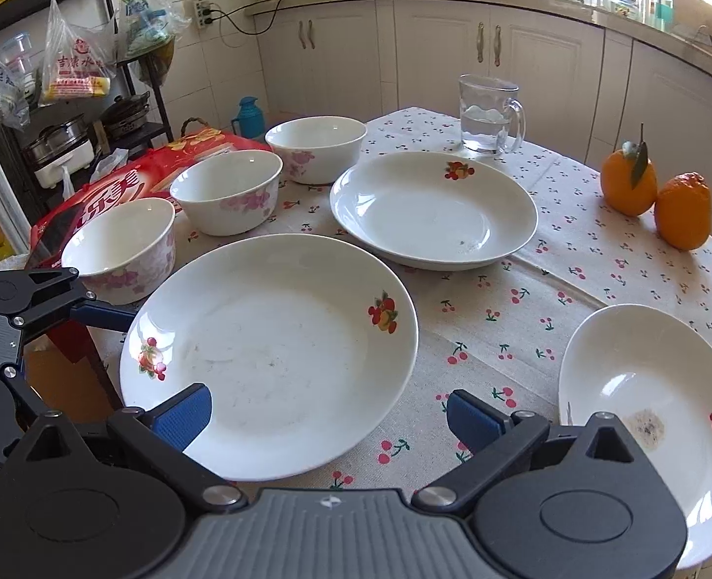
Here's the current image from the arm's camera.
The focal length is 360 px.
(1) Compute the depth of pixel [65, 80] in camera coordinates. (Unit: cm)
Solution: 72.5 centimeters
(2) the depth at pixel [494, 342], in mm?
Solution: 231 millimeters
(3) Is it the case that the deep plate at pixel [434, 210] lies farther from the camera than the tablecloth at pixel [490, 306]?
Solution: yes
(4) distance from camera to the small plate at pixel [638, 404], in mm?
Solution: 179 millimeters
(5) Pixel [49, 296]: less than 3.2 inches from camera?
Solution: no
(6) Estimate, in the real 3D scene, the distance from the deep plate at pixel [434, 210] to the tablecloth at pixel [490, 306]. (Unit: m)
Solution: 0.125 meters
